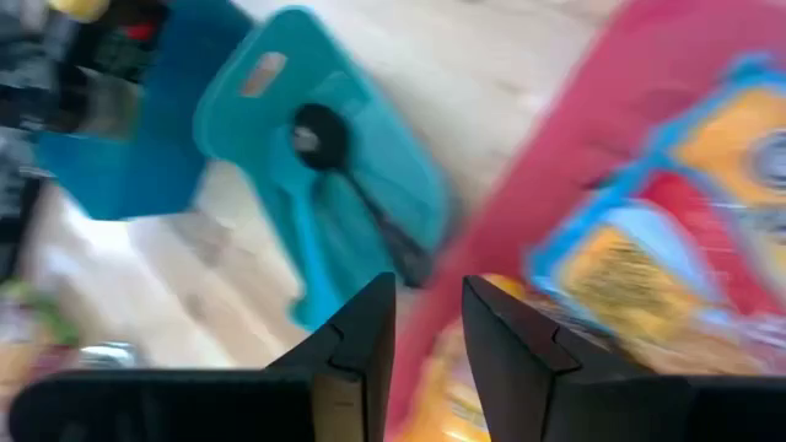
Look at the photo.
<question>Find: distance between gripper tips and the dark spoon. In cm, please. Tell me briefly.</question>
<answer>The gap between the jaw tips and the dark spoon is about 15.8 cm.</answer>
